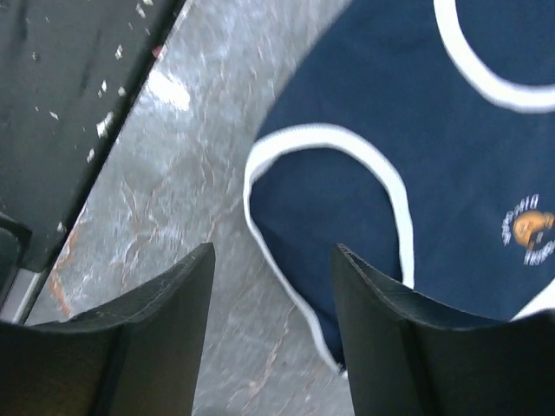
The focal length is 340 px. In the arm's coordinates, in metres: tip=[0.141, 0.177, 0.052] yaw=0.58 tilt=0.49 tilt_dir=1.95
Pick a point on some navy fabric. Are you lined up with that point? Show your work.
Navy fabric: at (473, 159)
Going straight down, the gripper lands at: (264, 219)
Gap right in the picture ≈ 0.113 m
Gap up in the picture ≈ 0.031 m
Picture right, in the arm's axes = (cos(yaw), sin(yaw)) = (cos(0.58), sin(0.58)) = (0.836, 0.548)
Picture up, in the arm's axes = (-sin(yaw), cos(yaw)) = (-0.548, 0.836)
Move = gap right × picture right + gap up × picture up = 0.113 × (0.836, 0.548) + 0.031 × (-0.548, 0.836) = (0.077, 0.088) m
Target = tip + move = (0.141, 0.177) + (0.077, 0.088) = (0.218, 0.265) m
Length of the move = √(0.077² + 0.088²) = 0.117 m
Lined up (within 0.02 m)? 0.117 ≥ 0.02, so no
